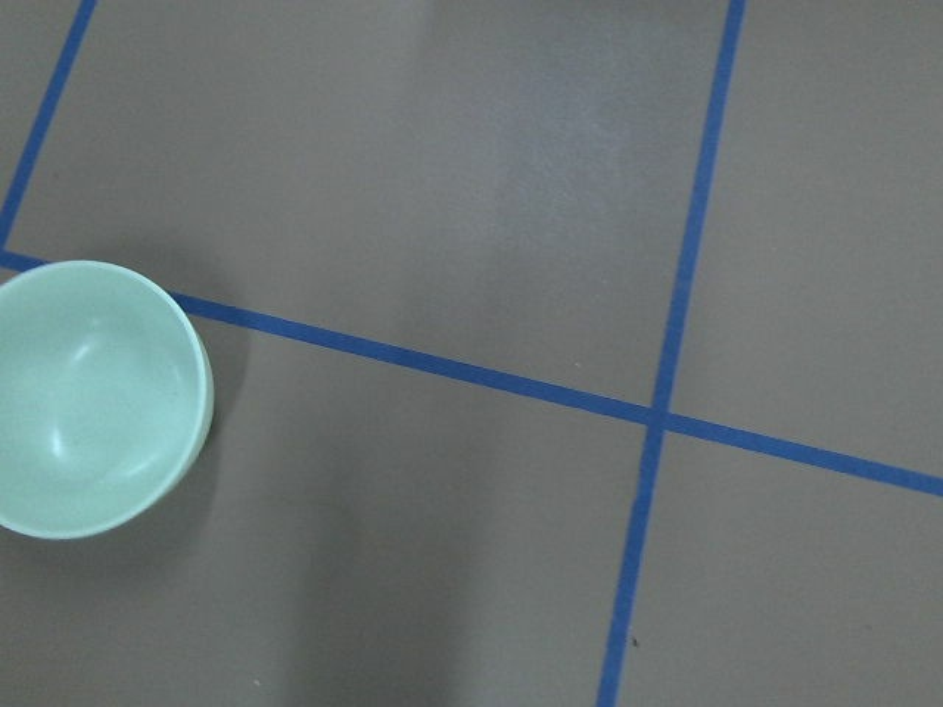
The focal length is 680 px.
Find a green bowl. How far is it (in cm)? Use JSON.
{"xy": [106, 379], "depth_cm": 37.7}
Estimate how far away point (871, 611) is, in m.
0.364
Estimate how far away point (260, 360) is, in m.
0.391
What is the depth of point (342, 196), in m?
0.405
